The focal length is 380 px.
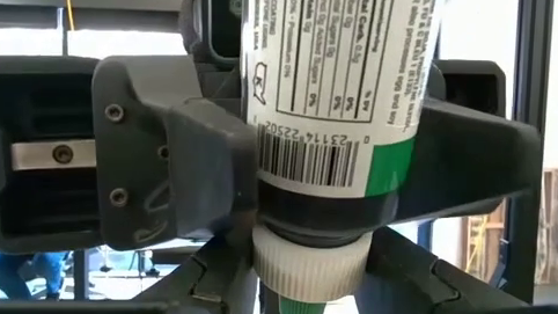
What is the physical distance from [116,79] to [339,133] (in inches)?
2.77

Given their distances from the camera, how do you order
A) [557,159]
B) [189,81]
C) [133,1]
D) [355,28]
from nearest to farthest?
[355,28] → [189,81] → [133,1] → [557,159]

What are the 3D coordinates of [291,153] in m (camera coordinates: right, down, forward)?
(0.002, -0.001, 0.071)

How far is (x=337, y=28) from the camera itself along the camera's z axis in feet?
0.202

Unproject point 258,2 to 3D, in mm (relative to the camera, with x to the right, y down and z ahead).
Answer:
(-4, -27, 66)

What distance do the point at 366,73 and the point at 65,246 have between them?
116 millimetres

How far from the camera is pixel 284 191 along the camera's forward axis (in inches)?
2.97

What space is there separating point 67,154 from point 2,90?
0.086 ft

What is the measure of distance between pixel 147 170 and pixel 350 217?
0.214 feet

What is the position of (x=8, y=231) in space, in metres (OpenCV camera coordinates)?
(-0.084, 0.023, 0.112)

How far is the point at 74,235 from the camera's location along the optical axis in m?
0.126

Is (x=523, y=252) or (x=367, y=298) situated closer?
(x=367, y=298)

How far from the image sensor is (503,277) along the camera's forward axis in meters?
0.574

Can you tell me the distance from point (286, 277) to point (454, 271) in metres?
0.034

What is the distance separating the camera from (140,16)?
299.2 cm

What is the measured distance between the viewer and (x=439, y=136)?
0.092 meters

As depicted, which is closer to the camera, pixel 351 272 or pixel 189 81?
pixel 351 272

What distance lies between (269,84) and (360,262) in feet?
0.146

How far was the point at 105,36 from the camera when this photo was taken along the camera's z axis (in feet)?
9.889

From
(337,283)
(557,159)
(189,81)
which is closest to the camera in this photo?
(337,283)

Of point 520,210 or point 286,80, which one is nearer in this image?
point 286,80

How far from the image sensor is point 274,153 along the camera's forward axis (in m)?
0.073

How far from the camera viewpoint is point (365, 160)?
0.070 metres
